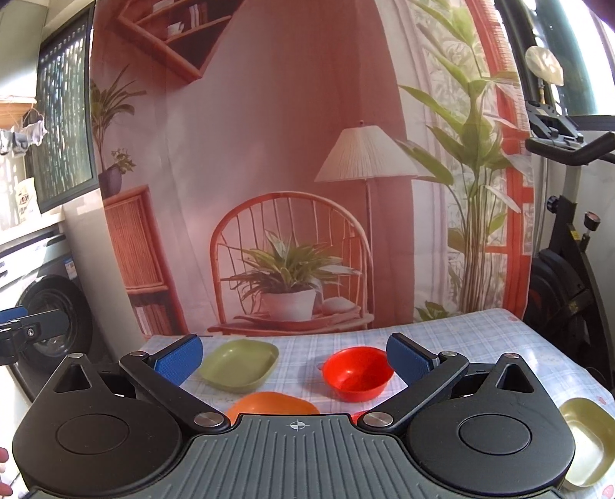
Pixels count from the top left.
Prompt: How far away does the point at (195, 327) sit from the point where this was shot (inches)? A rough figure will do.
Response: 32 in

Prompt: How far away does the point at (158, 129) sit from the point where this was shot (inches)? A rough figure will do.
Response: 25 in

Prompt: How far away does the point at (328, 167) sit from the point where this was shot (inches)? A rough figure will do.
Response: 24 in

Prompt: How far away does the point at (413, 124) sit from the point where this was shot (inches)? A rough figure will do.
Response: 22 in

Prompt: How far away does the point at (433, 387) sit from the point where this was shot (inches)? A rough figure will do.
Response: 3 in

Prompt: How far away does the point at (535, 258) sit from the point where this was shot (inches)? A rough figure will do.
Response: 28 in

